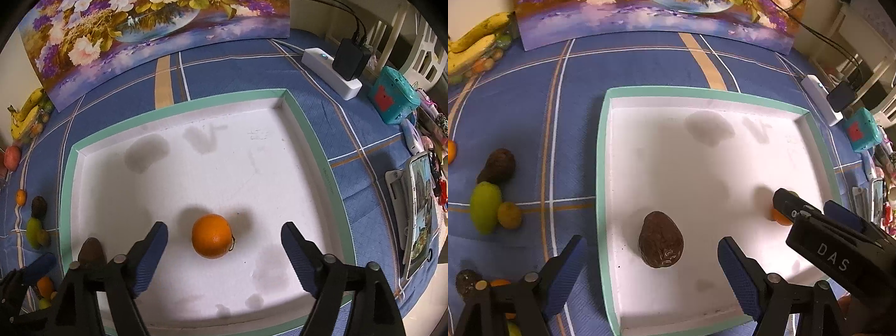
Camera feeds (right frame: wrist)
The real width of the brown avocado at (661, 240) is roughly thirty-four millimetres.
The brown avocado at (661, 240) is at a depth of one hundred thirty-four millimetres.
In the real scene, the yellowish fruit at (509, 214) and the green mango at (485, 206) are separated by twenty-seven millimetres, point to point.
